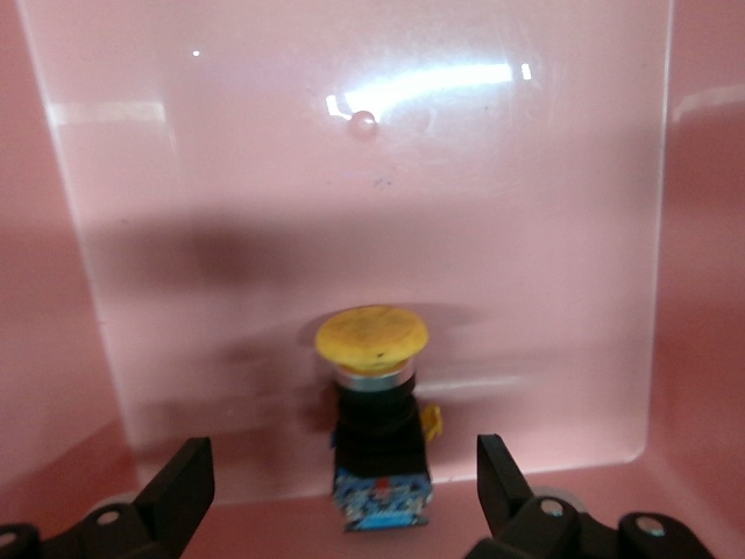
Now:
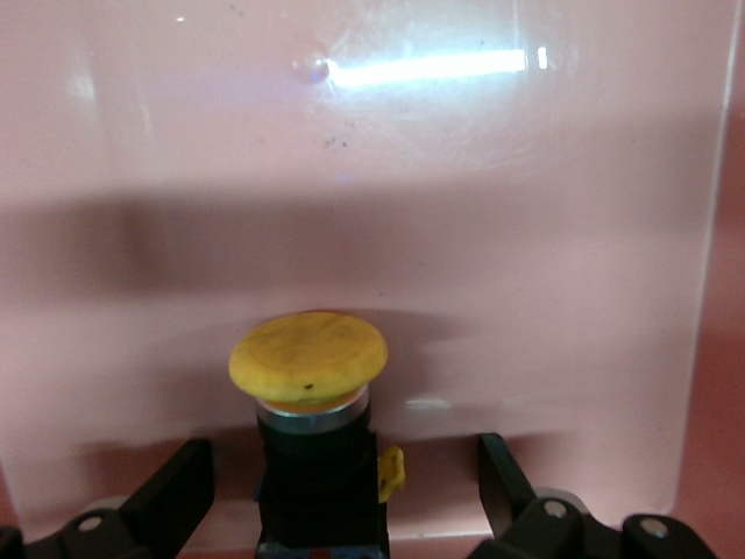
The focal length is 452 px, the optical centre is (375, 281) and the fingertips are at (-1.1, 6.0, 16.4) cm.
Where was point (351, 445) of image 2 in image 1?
[404, 400]
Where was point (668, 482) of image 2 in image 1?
[639, 430]
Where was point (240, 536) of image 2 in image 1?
[317, 481]
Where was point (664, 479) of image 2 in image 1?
[635, 427]
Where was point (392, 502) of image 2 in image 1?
[433, 446]
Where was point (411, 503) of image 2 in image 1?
[445, 449]
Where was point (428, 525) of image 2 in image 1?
[458, 468]
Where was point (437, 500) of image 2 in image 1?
[463, 448]
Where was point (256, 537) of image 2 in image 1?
[329, 481]
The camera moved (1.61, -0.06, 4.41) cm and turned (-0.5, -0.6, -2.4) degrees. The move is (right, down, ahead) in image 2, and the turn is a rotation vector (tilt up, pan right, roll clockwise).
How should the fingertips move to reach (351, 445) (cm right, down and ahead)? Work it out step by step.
In image 1: (404, 400)
Lens distortion: small
Without the rotation = (404, 400) rotated by (0.5, 0.6, 2.4) degrees = (404, 397)
Shift in x = 404 - 351 = 53 px
Pixels from centre = 404 - 375 = 29 px
Depth = (focal length * move right - pixels from centre * move ahead) / shift = (452 * 1.61 - 29 * 4.41) / 53 = (727.72 - 127.89) / 53 = 599.83 / 53 = 11.3 cm
Right of the camera = (x - centre x) * depth / focal length = (351 - 375) * 11.3 / 452 = -0.6 cm
Down from the camera = (y - centre y) * depth / focal length = (445 - 281) * 11.3 / 452 = 4.1 cm
From the fingertips = (right, down, depth) - fingertips = (-0.6, 4.1, 11.3) - (-1.1, 6.0, 16.4) = (0.5, -1.9, -5.1) cm
Between the fingers? no
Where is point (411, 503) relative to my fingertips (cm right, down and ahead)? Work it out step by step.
In image 1: (445, 449)
Lens distortion: small
Without the rotation = (445, 449) rotated by (0.5, 0.6, 2.4) degrees = (443, 448)
Shift in y = 448 - 503 = -55 px
Pixels from centre = 448 - 281 = 167 px
Depth = (focal length * move down - pixels from centre * move ahead) / shift = (452 * (-0.06) - 167 * 4.41) / (-55) = (-27.12 - 736.47) / (-55) = -763.59 / (-55) = 13.9 cm
Right of the camera = (x - centre x) * depth / focal length = (411 - 375) * 13.9 / 452 = 1.1 cm
Down from the camera = (y - centre y) * depth / focal length = (503 - 281) * 13.9 / 452 = 6.8 cm
From the fingertips = (right, down, depth) - fingertips = (1.1, 6.8, 13.9) - (-1.1, 6.0, 16.4) = (2.2, 0.8, -2.5) cm
Between the fingers? maybe
